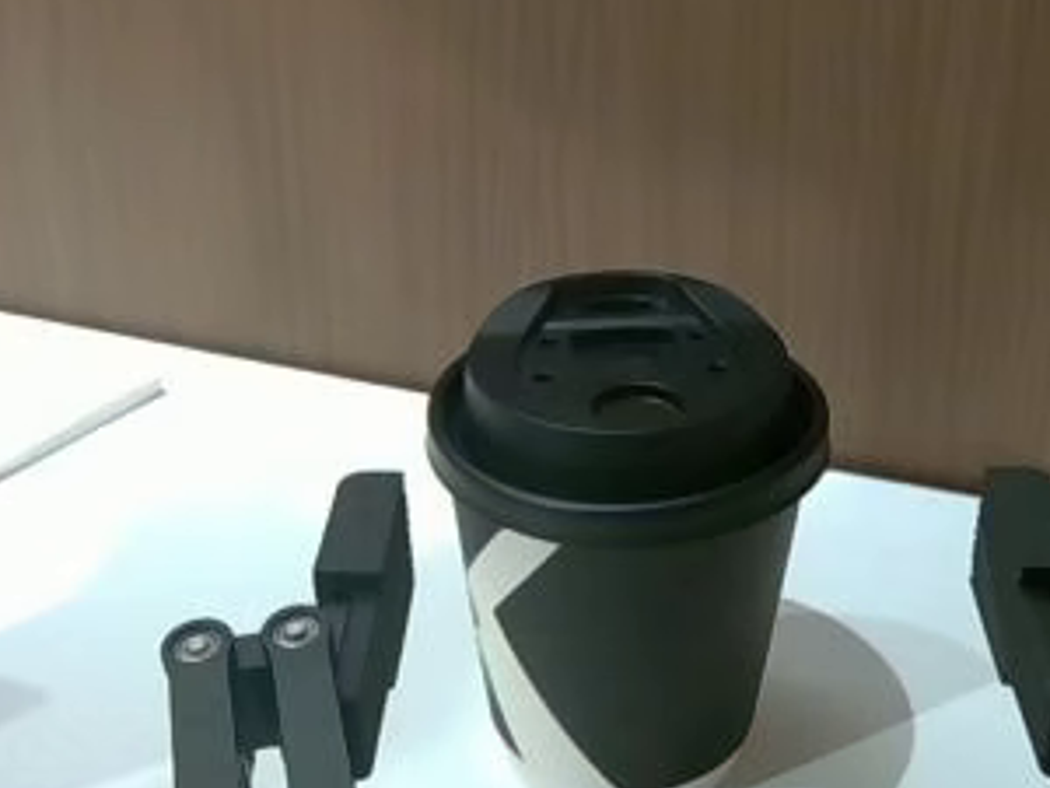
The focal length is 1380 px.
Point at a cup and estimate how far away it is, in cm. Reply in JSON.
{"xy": [628, 432], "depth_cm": 27.5}
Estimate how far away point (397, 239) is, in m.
0.486
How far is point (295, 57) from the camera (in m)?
0.472
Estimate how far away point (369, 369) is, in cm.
51.1
